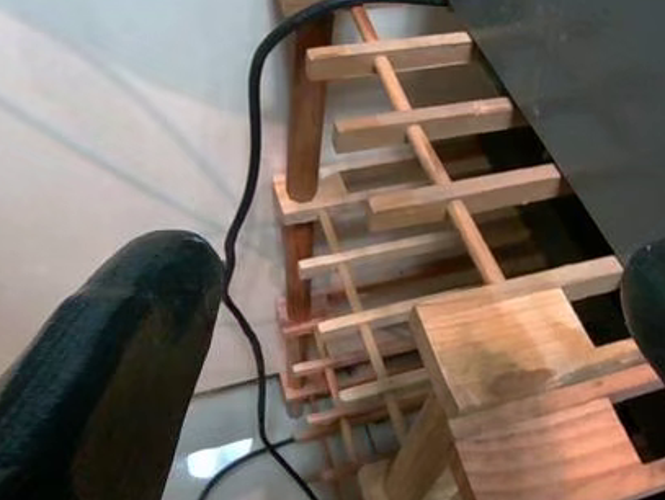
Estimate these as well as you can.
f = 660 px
Quick check: how far is the point at (642, 486) from the point at (219, 406)? (Unit: centimeters) No need to be exact. Digits only.

67

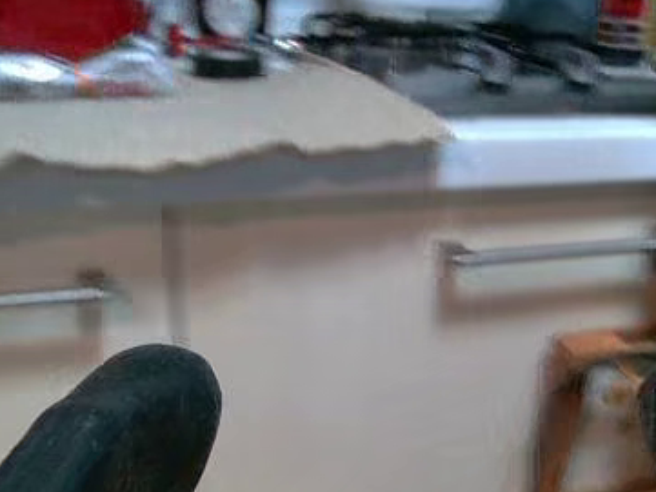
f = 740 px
Quick check: how far is the point at (449, 378) from the point at (584, 224)? (Unit: centimeters) No need to be exact. Digits only.

16

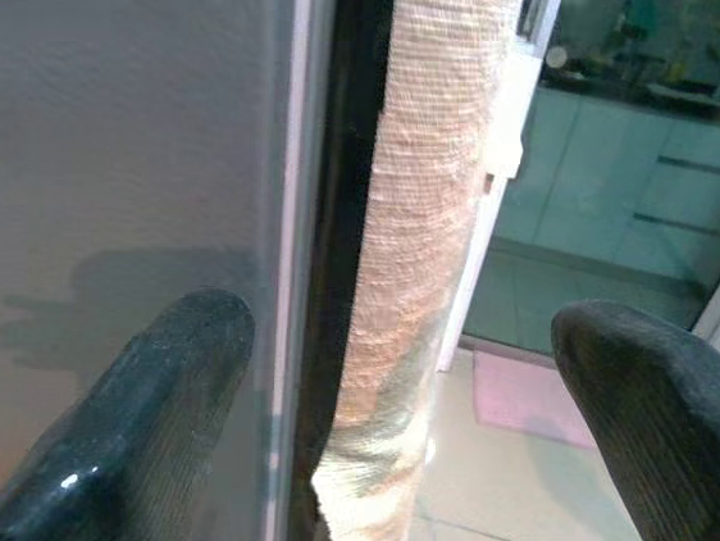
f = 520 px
Quick check: how far is the point at (379, 433) from the point at (336, 369)? (Unit: centimeters) No need to be exact. Digits only.

4

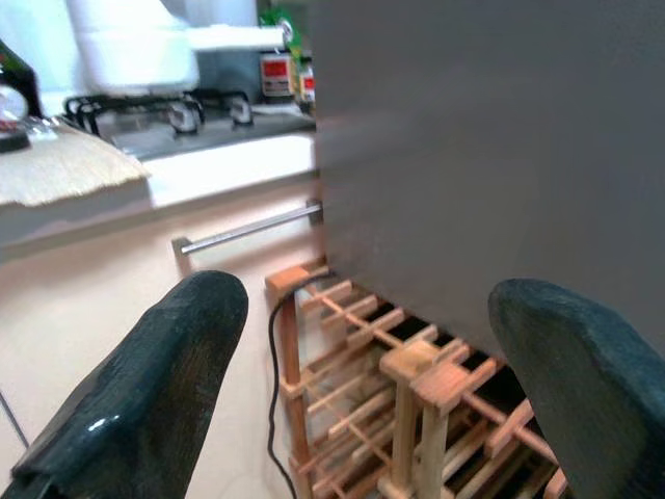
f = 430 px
Quick check: how far is the point at (134, 97) from the point at (456, 372)? (Unit: centimeters) No need to be exact. Digits only.

62

